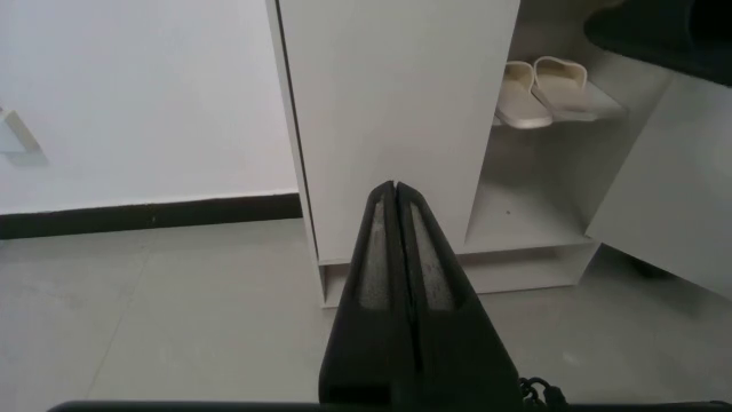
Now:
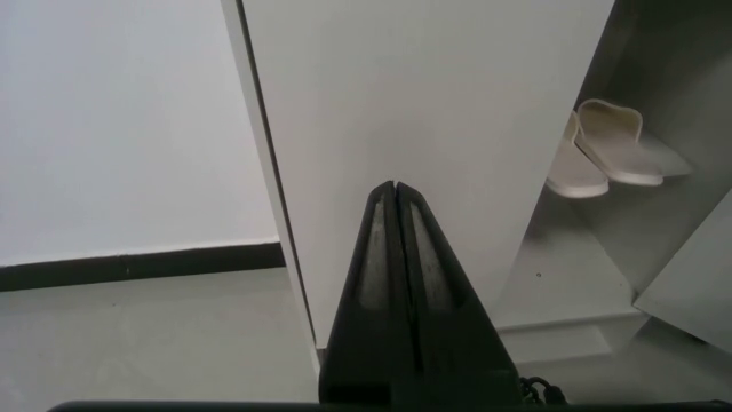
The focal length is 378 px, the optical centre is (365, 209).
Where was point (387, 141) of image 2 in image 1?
[376, 67]
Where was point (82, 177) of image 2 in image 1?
[121, 130]
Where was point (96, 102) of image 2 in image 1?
[137, 61]
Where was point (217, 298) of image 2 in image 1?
[232, 242]
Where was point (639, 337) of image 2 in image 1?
[597, 272]
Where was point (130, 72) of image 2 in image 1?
[168, 35]
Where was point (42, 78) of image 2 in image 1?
[95, 40]
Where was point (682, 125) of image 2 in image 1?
[617, 78]
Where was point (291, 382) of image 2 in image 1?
[298, 306]
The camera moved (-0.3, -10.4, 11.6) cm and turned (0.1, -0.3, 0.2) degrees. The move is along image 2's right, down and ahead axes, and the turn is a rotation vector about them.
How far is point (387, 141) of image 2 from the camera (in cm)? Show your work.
Match in image 1: (376, 67)
Lens distortion: small
With the camera's turn undone = (376, 67) rotated by (-0.1, 0.3, -0.2) degrees = (377, 68)
Shift in y = 68 - 141 = -73 px
Pixels from centre = 68 - 209 = -141 px
Depth = (focal length · move down - pixels from centre · move ahead) / shift = (378 · (-10.4) - (-141) · 11.6) / (-73) = (-3931.2 - (-1635.6)) / (-73) = -2295.6 / (-73) = 31.4 cm
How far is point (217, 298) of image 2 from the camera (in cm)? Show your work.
Match in image 1: (232, 242)
Lens distortion: small
With the camera's turn undone = (232, 242) rotated by (-0.1, 0.3, -0.2) degrees = (234, 243)
Shift in y = 243 - 298 = -55 px
Pixels from centre = 243 - 209 = 34 px
Depth = (focal length · move down - pixels from centre · move ahead) / shift = (378 · (-10.4) - 34 · 11.6) / (-55) = (-3931.2 - 394.4) / (-55) = -4325.6 / (-55) = 78.6 cm
